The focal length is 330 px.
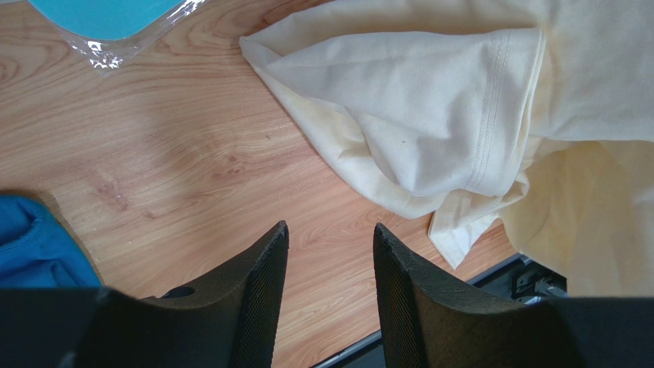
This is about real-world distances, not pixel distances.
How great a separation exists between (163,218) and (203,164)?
2.16 inches

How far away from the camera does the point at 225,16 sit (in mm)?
234

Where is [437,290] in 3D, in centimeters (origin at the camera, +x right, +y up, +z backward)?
(2.5, -2.4, -7.7)

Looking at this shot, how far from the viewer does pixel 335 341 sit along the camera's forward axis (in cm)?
40.5

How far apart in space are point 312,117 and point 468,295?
222 millimetres

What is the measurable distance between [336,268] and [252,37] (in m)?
0.241

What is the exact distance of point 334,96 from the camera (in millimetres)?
225

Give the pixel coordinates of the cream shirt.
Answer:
(445,122)

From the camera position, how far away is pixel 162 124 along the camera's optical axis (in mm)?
243

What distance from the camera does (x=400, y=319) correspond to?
0.083 metres

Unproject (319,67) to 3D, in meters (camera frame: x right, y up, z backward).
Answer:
(-0.008, 0.080, -0.221)

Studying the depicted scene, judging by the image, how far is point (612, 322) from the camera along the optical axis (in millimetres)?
32

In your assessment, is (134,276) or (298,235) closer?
(134,276)

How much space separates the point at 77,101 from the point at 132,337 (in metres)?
0.243

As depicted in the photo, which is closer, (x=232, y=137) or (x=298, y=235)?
(x=232, y=137)

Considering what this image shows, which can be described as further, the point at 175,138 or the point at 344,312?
the point at 344,312

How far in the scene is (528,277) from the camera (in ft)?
1.684

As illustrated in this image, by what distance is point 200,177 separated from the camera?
0.878ft
